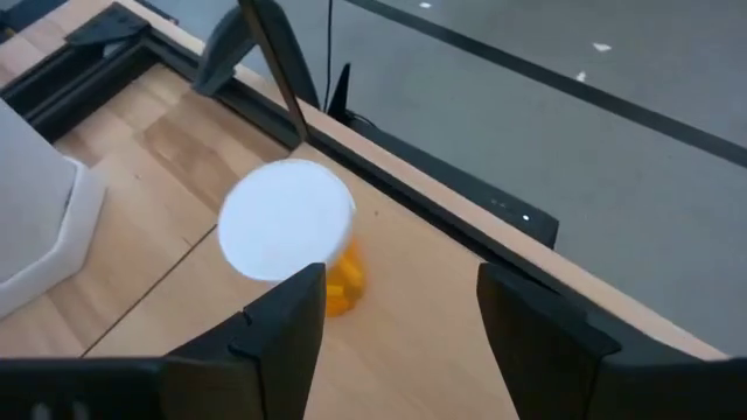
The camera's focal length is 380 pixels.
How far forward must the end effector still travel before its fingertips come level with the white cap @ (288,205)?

Around 2.6 centimeters forward.

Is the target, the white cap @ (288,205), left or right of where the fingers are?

Left, I think.

